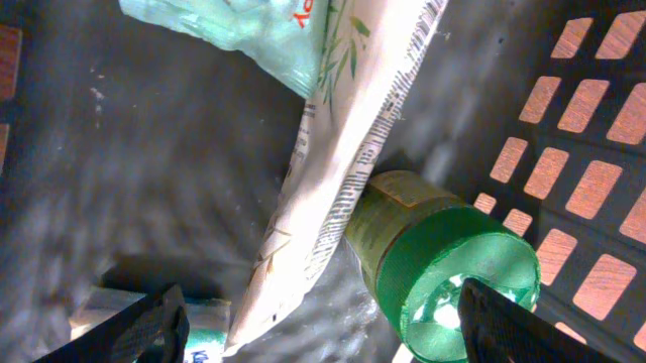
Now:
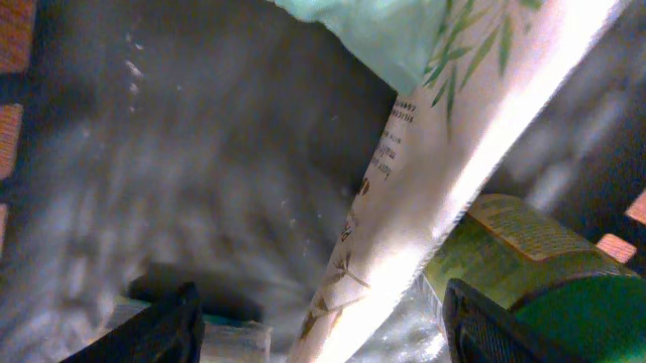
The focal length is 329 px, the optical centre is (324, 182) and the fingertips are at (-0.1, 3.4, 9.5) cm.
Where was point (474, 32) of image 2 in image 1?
[338, 51]
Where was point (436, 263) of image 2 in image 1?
[352, 226]
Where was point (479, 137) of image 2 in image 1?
[347, 119]
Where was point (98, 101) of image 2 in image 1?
[69, 120]
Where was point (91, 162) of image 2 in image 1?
[64, 171]
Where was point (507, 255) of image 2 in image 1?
[393, 207]
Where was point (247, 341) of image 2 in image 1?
[210, 313]
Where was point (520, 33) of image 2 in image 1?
[361, 50]
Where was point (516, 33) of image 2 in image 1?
[358, 50]
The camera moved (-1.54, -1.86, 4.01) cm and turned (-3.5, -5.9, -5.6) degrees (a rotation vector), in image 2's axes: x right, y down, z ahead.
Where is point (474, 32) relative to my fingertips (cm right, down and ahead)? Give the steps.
Same point in image 1: (338, 51)
Lens distortion: small
Without the rotation = (338, 51) rotated by (3.5, 5.9, 5.6) degrees = (387, 29)
Shift in x = 387 - 474 = -87 px
Pixels from centre = 387 - 324 = 63 px
Depth = (focal length · move right - pixels from centre · move ahead) / shift = (329 · (-1.54) - 63 · 4.01) / (-87) = (-506.66 - 252.63) / (-87) = -759.29 / (-87) = 8.7 cm
Right of the camera = (x - centre x) · depth / focal length = (474 - 324) · 8.7 / 329 = 4.0 cm
Down from the camera = (y - centre y) · depth / focal length = (32 - 182) · 8.7 / 329 = -4.0 cm
Offset = (right, down, depth) - fingertips = (4.0, -4.0, 8.7) - (-0.1, 3.4, 9.5) = (4.1, -7.4, -0.8) cm
If I closed now, would that point be between the fingertips? no
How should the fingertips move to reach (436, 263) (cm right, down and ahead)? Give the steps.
Same point in image 1: (352, 226)
Lens distortion: small
Without the rotation = (352, 226) rotated by (3.5, 5.9, 5.6) degrees = (383, 210)
Shift in x = 383 - 436 = -53 px
Pixels from centre = 383 - 324 = 59 px
Depth = (focal length · move right - pixels from centre · move ahead) / shift = (329 · (-1.54) - 59 · 4.01) / (-53) = (-506.66 - 236.59) / (-53) = -743.25 / (-53) = 14.0 cm
Right of the camera = (x - centre x) · depth / focal length = (436 - 324) · 14.0 / 329 = 4.8 cm
Down from the camera = (y - centre y) · depth / focal length = (263 - 182) · 14.0 / 329 = 3.4 cm
Offset = (right, down, depth) - fingertips = (4.8, 3.4, 14.0) - (-0.1, 3.4, 9.5) = (4.9, 0.0, 4.5) cm
If I closed now, would that point be between the fingertips? no
